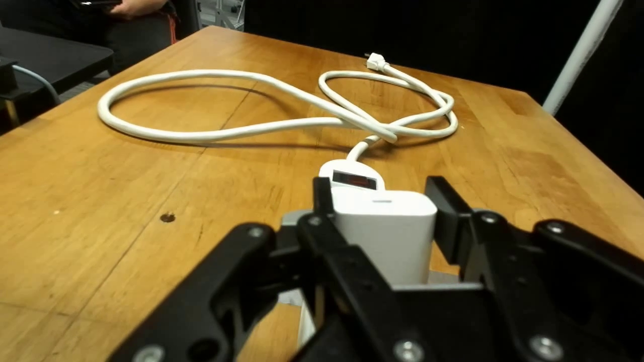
- Where in the image do you see a charger, and how far from the camera (in millimetres)? Don't guess: give skip if it isn't shown.
- (387, 241), 144 mm
- Q: distance between point (482, 94) and the desk near (126, 227), in millimetres? Don't guess: give skip if it isn't shown.
- Roughly 586 mm.
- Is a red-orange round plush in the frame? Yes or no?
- No.
